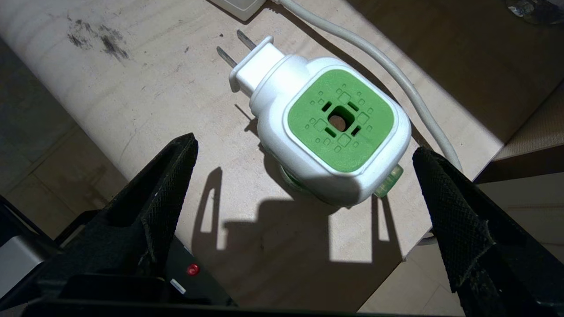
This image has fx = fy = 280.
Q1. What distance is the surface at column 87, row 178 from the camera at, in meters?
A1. 0.925 meters

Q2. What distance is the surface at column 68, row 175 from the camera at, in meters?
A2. 0.929 meters

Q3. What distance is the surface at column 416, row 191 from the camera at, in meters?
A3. 0.194 meters

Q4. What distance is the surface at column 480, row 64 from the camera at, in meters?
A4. 0.215 meters

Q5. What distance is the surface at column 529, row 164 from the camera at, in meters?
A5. 0.175 meters

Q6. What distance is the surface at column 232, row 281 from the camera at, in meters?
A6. 0.180 meters

